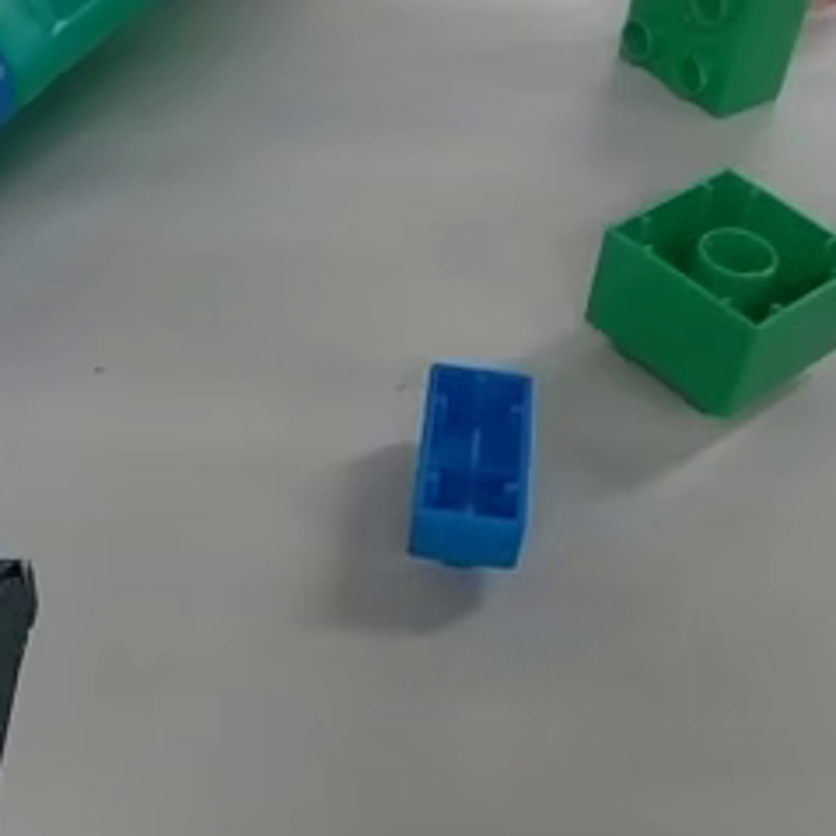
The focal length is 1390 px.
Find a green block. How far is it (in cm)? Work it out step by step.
Location: (725, 288)
Edge pixels: (623, 225), (824, 359)
Span in pixels = sqrt((824 - 623)^2 + (359 - 225)^2) = 242 px
Physical span: about 3.9 cm
Distance from the camera = focal length * physical span / span in pixels = 1390 * 3.9 / 242 = 22.4 cm
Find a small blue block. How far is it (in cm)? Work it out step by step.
Location: (477, 445)
Edge pixels: (420, 461), (531, 472)
Span in pixels = sqrt((531 - 420)^2 + (472 - 461)^2) = 112 px
Physical span: about 1.5 cm
Distance from the camera = focal length * physical span / span in pixels = 1390 * 1.5 / 112 = 18.6 cm
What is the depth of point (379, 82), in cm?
27.6
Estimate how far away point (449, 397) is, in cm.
20.3
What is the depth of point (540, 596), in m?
0.192
